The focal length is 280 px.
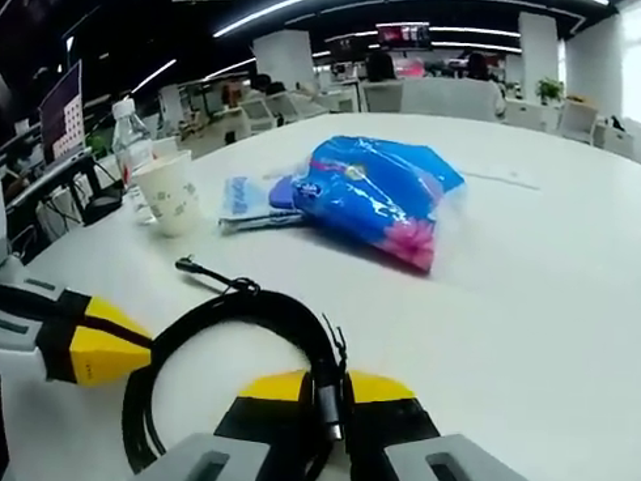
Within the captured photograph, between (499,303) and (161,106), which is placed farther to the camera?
(161,106)

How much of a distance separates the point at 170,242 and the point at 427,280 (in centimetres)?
26.0

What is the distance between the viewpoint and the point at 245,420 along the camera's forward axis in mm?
66

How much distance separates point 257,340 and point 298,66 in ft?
18.619

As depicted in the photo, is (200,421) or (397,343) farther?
(397,343)

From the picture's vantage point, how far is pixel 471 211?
25.2 cm

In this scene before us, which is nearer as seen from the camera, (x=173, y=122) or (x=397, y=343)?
(x=397, y=343)

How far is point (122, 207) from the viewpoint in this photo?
0.445 m

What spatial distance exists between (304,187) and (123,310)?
0.620 feet

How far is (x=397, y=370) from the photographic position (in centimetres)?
12.6

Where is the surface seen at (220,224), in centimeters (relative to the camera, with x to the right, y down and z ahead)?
(-9.9, -1.7, 26.4)

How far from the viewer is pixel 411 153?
0.197m

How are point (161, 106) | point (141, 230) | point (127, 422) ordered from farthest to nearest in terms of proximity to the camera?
point (161, 106) > point (141, 230) > point (127, 422)

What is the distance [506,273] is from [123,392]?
0.896ft

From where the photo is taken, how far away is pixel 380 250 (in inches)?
8.45

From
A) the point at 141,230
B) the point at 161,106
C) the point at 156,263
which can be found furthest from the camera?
the point at 161,106

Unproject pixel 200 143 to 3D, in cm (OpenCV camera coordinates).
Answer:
(-204.9, -168.7, 425.2)

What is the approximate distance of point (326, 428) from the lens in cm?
8.4

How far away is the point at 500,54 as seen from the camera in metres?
3.674

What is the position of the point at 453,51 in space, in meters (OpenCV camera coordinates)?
(2.582, -3.744, 4.057)

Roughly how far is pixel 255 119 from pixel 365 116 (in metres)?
2.966

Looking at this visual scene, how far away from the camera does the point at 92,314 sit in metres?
0.115

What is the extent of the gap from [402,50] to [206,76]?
377.3cm
